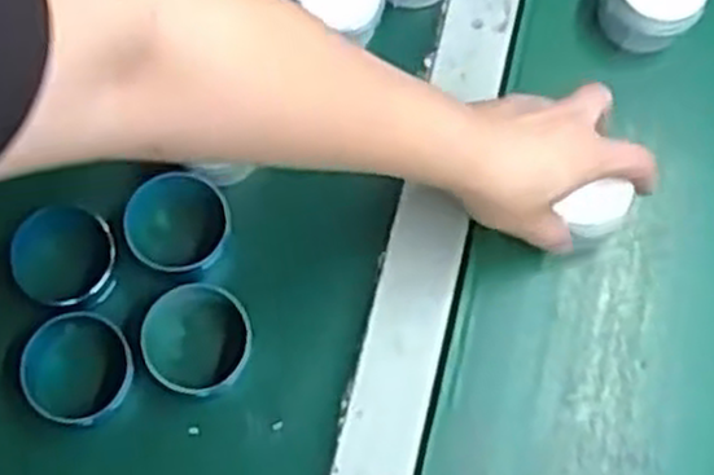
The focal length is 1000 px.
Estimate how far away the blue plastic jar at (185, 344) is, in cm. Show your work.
Edge pixels: (197, 282), (197, 397)
True span ≈ 7.5 cm
Span in pixels = 397 - 282 = 115 px
Depth = focal length · true span / span in pixels = 1000 · 7.5 / 115 = 65.2 cm
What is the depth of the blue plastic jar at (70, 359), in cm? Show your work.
Edge pixels: (17, 368), (134, 368)
True span ≈ 7.5 cm
Span in pixels = 134 - 17 = 117 px
Depth = focal length · true span / span in pixels = 1000 · 7.5 / 117 = 64.1 cm
